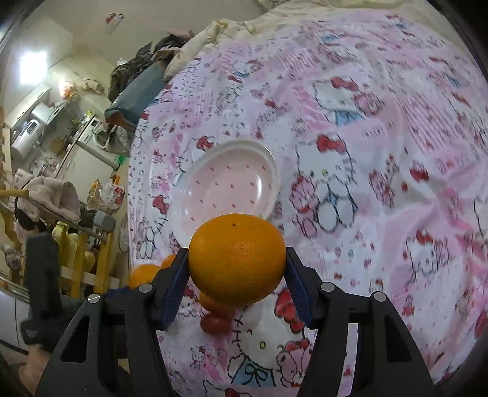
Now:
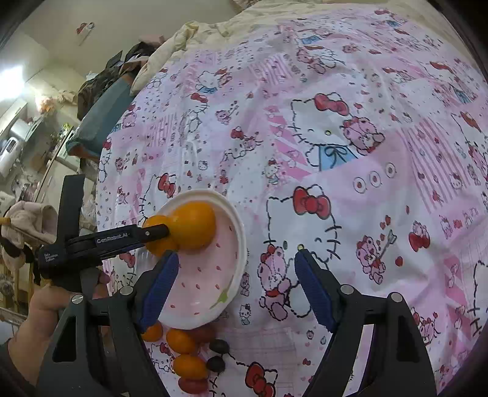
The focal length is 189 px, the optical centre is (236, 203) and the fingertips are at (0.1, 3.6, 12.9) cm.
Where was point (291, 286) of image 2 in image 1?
[319, 203]
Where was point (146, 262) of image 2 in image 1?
[181, 206]
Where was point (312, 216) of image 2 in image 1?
[332, 152]
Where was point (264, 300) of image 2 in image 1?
[296, 217]
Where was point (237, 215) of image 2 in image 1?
[271, 156]
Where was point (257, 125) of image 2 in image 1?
[286, 97]
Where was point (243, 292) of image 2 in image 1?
[276, 215]
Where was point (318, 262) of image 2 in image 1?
[339, 183]
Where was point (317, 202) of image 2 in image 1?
[336, 143]
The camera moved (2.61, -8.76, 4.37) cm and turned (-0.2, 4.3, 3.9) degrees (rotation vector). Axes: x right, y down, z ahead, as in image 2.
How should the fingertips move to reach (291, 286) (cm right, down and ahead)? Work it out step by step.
Match in image 1: (319, 203)
Lens distortion: too large to triangulate
Estimated depth: about 16.6 cm
Right of the camera: about 5.4 cm
Down from the camera: about 8.1 cm
Offset = (right, down, depth) - fingertips = (5.4, 8.1, 16.6) - (0.1, 3.6, 12.9) = (5.3, 4.5, 3.7) cm
If I closed now, would that point be between the fingertips? no
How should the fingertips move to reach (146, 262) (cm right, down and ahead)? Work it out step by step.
Match in image 1: (181, 206)
Lens distortion: too large to triangulate
Estimated depth: about 28.2 cm
Right of the camera: about -15.1 cm
Down from the camera: about 10.0 cm
Offset = (right, down, depth) - fingertips = (-15.1, 10.0, 28.2) - (0.1, 3.6, 12.9) = (-15.2, 6.4, 15.3) cm
If I closed now, would that point be between the fingertips? no
